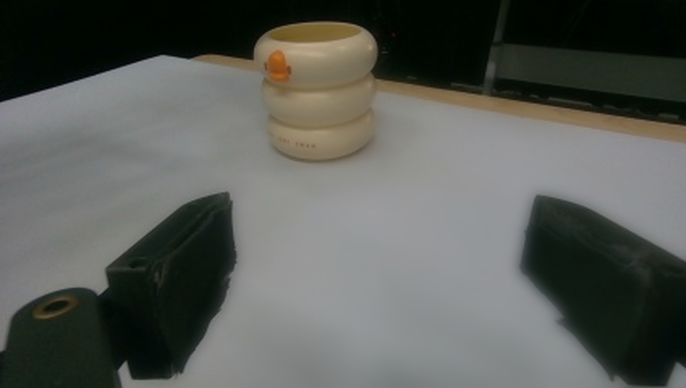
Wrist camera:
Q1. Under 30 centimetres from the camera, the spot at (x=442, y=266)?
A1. Yes

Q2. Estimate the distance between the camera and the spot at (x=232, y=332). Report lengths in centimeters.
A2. 17.9

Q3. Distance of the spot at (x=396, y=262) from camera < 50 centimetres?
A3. Yes

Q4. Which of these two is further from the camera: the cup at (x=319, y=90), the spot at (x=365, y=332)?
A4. cup at (x=319, y=90)

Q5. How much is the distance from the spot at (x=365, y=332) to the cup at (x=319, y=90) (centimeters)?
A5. 18.1

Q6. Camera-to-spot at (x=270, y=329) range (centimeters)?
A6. 18.0

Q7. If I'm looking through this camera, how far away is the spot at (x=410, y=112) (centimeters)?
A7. 39.3

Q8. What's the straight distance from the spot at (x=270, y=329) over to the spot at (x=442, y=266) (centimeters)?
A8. 10.4

